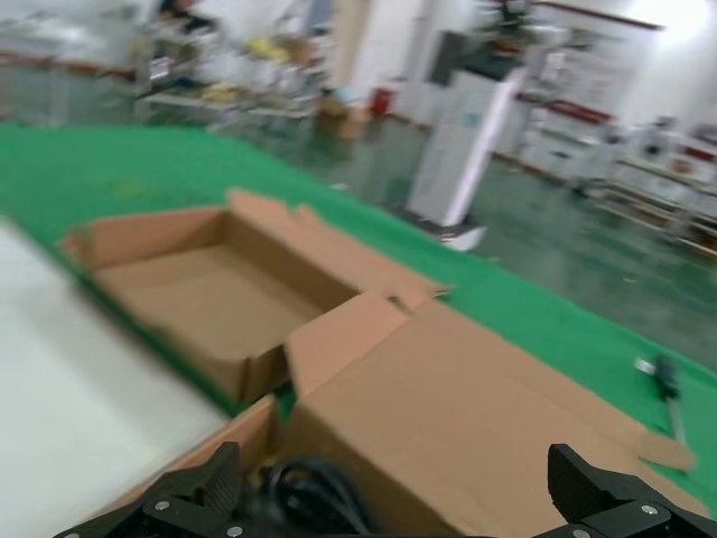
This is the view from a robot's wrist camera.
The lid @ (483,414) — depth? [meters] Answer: approximately 0.364 m
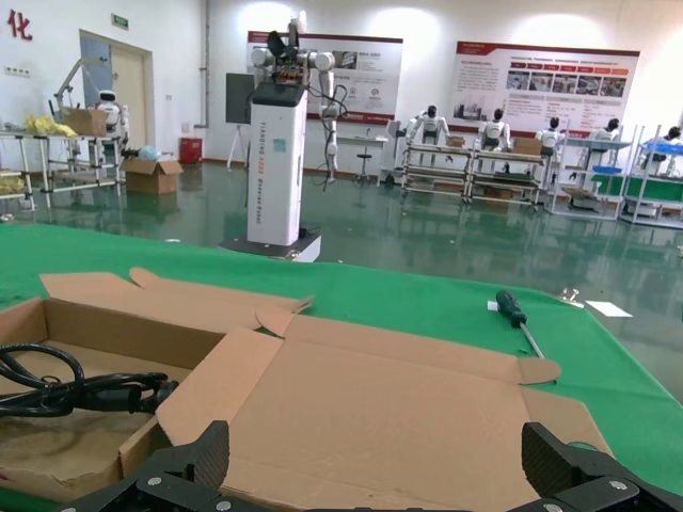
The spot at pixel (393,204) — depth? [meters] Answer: approximately 5.304 m
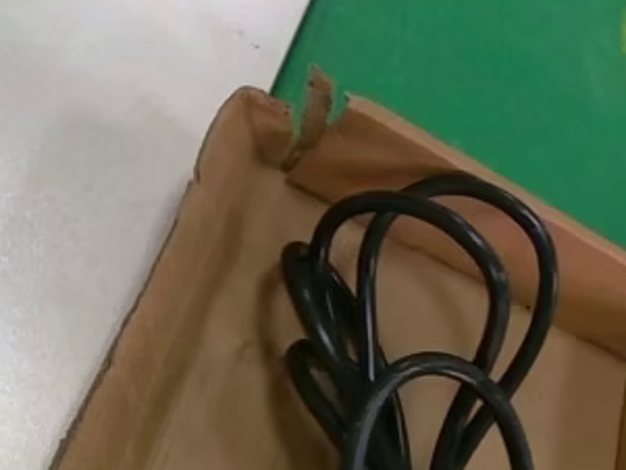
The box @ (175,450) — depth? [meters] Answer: approximately 0.256 m
